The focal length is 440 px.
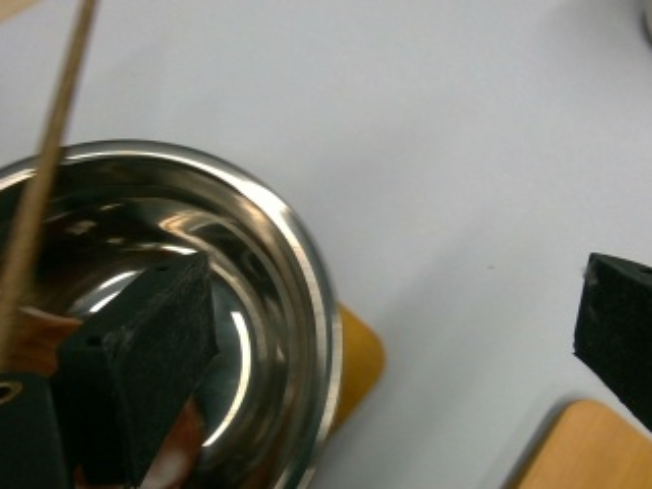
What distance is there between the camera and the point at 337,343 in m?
0.127

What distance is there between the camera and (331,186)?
20.3 centimetres

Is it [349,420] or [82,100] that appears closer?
[349,420]

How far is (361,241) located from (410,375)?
0.060 metres

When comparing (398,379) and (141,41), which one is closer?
(398,379)

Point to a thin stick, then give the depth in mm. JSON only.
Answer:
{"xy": [35, 194], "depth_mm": 135}

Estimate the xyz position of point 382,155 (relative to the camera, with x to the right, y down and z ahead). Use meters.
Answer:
(0.027, -0.042, 0.210)

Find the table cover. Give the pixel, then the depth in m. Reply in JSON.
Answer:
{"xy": [455, 133], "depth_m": 0.215}

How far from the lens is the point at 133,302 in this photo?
0.245 ft

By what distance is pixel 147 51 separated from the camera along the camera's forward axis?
23.1cm

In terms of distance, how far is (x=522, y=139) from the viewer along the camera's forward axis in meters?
0.215

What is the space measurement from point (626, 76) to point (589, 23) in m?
0.041

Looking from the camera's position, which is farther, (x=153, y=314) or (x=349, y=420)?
(x=349, y=420)

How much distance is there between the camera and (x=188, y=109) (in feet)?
0.714

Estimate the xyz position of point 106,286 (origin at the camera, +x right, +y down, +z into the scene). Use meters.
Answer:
(-0.084, 0.016, 0.176)

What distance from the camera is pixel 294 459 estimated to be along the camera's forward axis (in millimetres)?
117

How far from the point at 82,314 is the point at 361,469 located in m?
0.119

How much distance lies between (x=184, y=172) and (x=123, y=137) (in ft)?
0.270

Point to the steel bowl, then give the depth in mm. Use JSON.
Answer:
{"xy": [261, 296], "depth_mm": 162}

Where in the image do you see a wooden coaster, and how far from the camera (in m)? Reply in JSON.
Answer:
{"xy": [359, 357], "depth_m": 0.171}

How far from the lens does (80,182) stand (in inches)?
5.94
